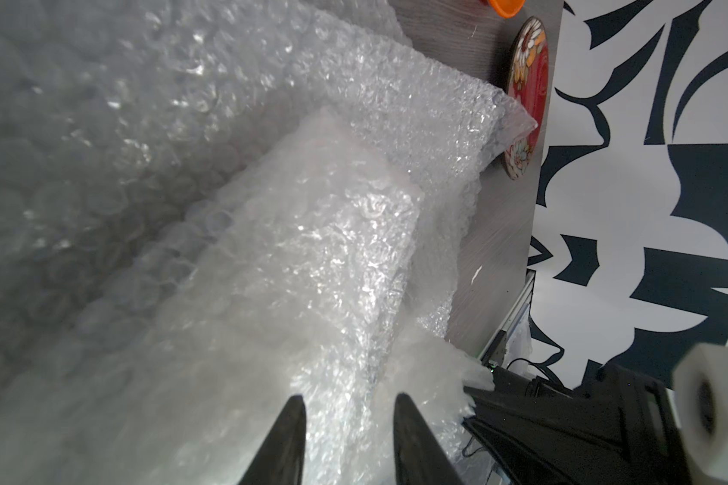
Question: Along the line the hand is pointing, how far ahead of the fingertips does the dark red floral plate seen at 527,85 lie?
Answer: 0.321 metres

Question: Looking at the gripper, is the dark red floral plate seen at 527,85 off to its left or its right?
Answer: Right

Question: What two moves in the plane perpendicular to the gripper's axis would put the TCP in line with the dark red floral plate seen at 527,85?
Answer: 0.220 metres to the right, 0.099 metres up

